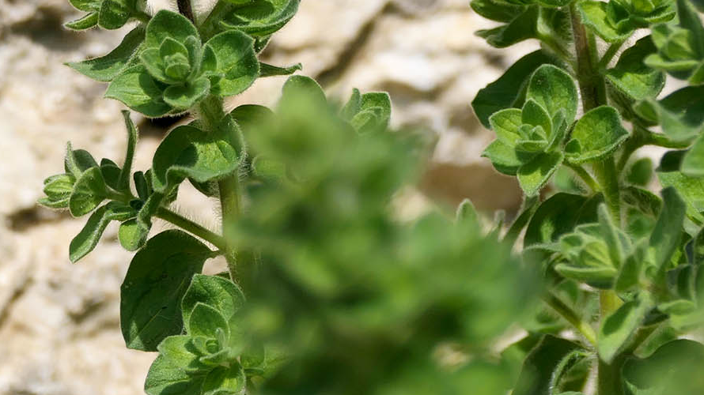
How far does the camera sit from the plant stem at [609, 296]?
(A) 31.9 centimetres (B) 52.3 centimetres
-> A
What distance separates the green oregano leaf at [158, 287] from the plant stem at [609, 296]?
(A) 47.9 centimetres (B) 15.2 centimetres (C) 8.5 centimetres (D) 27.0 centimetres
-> C
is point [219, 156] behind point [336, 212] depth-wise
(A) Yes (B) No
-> A
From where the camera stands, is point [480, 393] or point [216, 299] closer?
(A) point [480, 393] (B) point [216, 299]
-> A
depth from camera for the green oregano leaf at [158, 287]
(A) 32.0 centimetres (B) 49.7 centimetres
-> A
